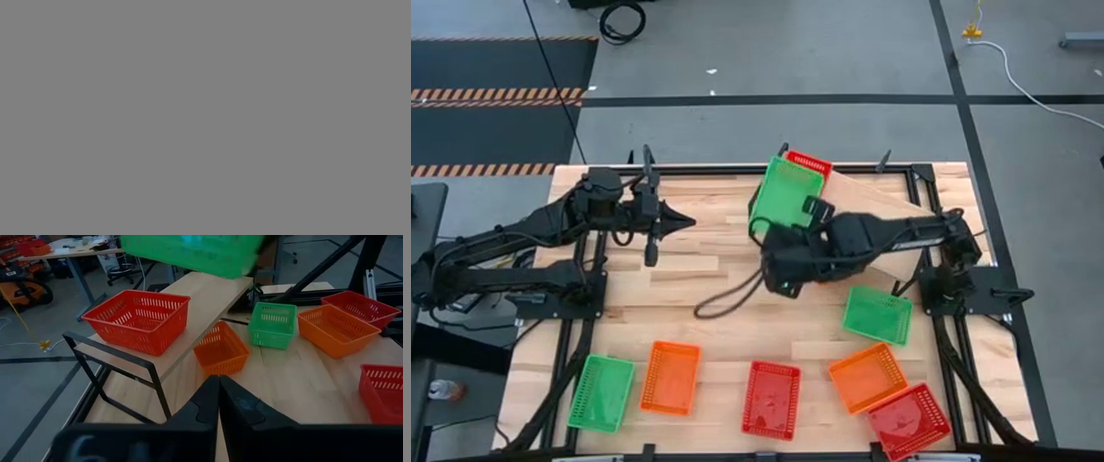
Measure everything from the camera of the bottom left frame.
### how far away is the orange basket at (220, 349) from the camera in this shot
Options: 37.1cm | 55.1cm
55.1cm

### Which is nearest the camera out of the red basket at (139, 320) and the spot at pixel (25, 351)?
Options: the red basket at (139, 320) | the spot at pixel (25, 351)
the red basket at (139, 320)

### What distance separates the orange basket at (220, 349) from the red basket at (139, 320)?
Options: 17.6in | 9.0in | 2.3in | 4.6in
9.0in

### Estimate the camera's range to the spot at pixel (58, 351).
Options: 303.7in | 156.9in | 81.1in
81.1in

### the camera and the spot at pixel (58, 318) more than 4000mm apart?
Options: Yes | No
No

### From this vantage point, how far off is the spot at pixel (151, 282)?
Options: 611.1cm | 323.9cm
323.9cm

